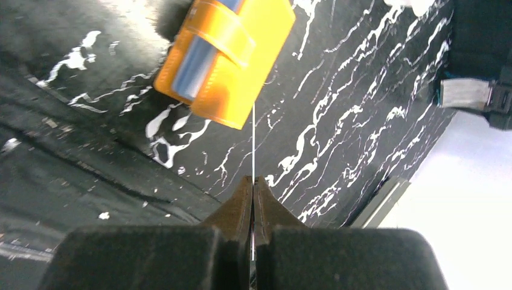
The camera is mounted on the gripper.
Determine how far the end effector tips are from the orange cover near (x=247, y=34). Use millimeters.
92mm

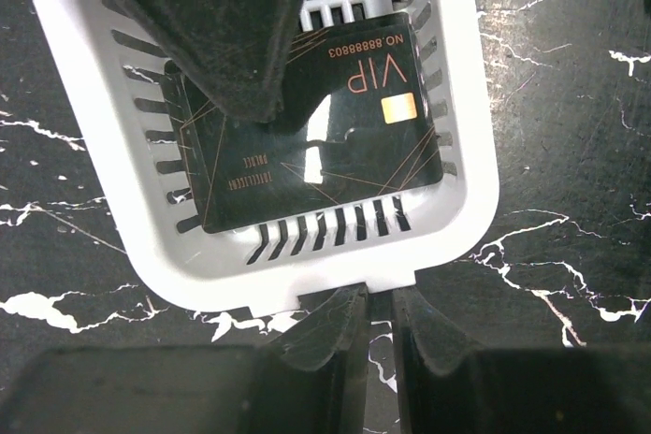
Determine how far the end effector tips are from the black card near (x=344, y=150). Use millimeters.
47mm

